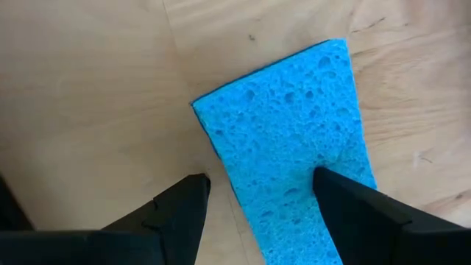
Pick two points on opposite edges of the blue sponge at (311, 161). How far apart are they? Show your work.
True size ≈ 6.1 cm
Endpoints: (236, 194), (364, 139)
Size in pixels = √((364 - 236)² + (194 - 139)²) = 139 px
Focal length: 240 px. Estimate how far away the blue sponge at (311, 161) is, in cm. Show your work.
Depth = focal length · true size / size in pixels = 240 · 6.1 / 139 = 10.5 cm
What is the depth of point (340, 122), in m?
0.100
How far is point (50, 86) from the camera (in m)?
0.089
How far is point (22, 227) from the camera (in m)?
0.100
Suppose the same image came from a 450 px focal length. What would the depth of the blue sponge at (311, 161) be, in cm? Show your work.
Depth = focal length · true size / size in pixels = 450 · 6.1 / 139 = 19.7 cm
